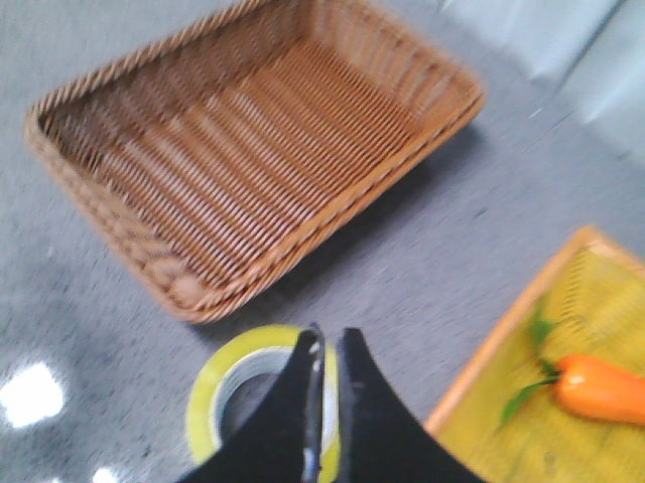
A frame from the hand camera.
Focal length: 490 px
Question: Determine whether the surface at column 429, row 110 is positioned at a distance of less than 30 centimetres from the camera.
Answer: no

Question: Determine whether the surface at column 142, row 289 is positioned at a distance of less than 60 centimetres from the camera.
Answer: yes

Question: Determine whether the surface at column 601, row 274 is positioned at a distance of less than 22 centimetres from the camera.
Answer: no

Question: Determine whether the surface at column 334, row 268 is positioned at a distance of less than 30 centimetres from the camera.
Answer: no

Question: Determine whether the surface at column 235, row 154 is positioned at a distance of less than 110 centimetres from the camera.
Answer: yes

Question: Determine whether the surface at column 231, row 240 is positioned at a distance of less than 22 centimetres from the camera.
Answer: no

